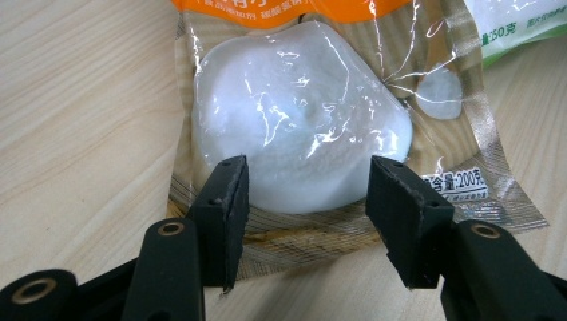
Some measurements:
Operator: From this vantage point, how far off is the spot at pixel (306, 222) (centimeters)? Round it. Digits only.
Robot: 11
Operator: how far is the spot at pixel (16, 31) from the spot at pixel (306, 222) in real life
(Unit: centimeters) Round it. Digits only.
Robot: 21
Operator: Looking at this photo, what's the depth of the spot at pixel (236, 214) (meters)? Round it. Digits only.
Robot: 0.08
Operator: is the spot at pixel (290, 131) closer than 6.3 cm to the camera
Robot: no
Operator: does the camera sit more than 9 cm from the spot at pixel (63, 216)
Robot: yes
